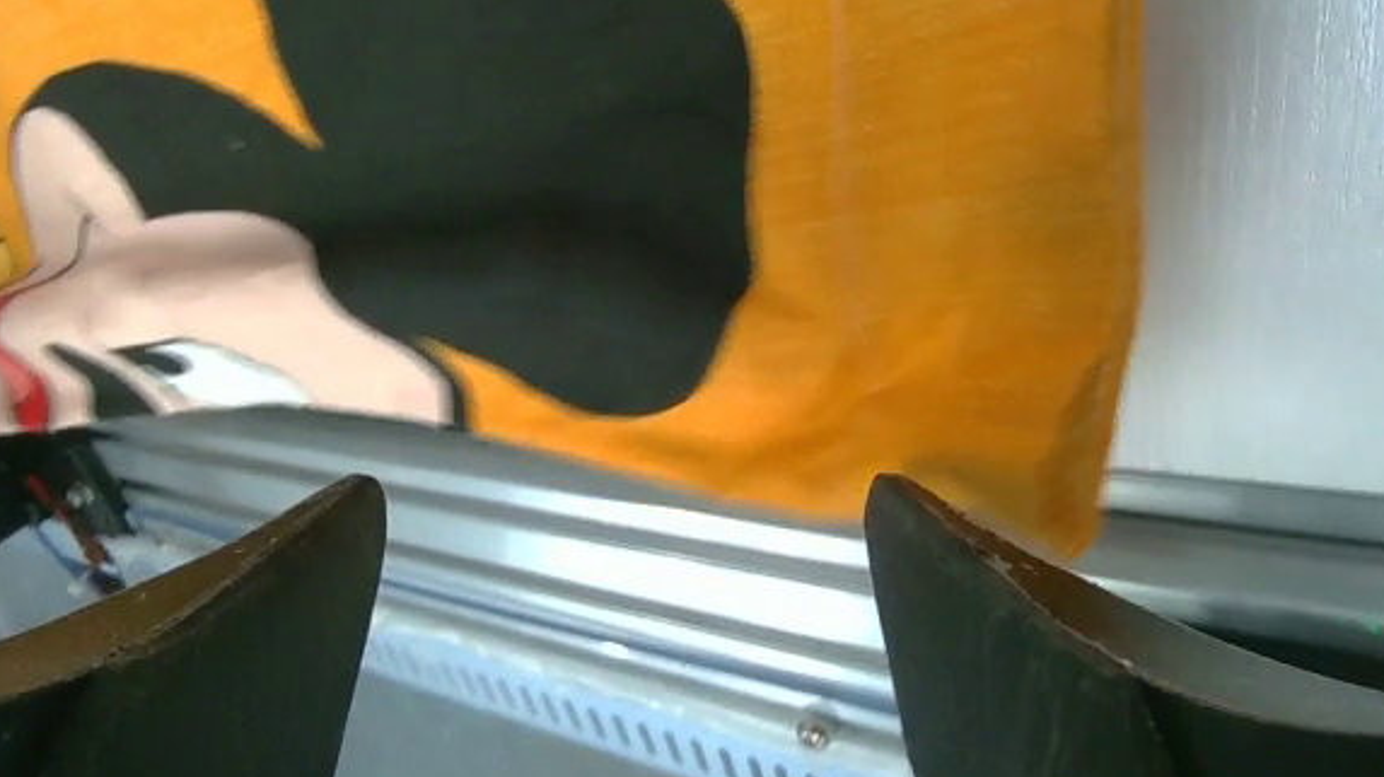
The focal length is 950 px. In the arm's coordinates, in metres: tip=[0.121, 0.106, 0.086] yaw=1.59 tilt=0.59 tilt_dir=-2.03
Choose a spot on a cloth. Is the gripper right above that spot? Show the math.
Cloth: at (660, 121)
Going straight down, the gripper lands at: (800, 281)
Gap right in the picture: about -0.034 m
Gap up in the picture: about 0.029 m
Picture right, in the arm's axes = (cos(yaw), sin(yaw)) = (cos(1.59), sin(1.59)) = (-0.019, 1.000)
Picture up, in the arm's axes = (-sin(yaw), cos(yaw)) = (-1.000, -0.019)
Move = gap right * picture right + gap up * picture up = -0.034 * (-0.019, 1.000) + 0.029 * (-1.000, -0.019) = (-0.028, -0.035) m
Target = tip + move = (0.121, 0.106) + (-0.028, -0.035) = (0.093, 0.071) m
Distance to move = sqrt((-0.028)^2 + (-0.035)^2) = 0.045 m
Lined up (within 0.02 m)? 0.045 >= 0.02, so no
